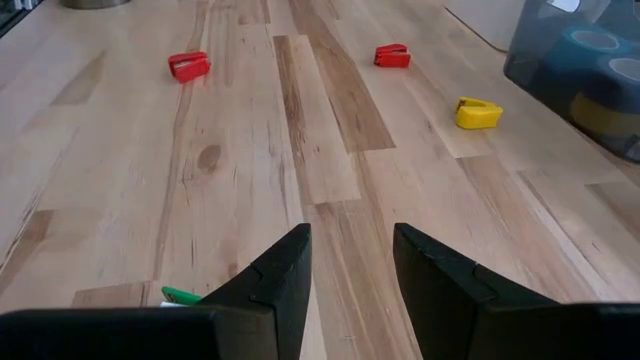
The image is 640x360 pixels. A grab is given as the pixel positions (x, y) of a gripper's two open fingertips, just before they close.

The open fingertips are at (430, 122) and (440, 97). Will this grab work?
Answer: No

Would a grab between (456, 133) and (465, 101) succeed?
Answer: Yes

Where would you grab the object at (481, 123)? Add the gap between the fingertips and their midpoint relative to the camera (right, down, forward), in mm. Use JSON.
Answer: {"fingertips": [[446, 119], [503, 119]], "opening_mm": 57, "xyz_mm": [138, -56, 302]}

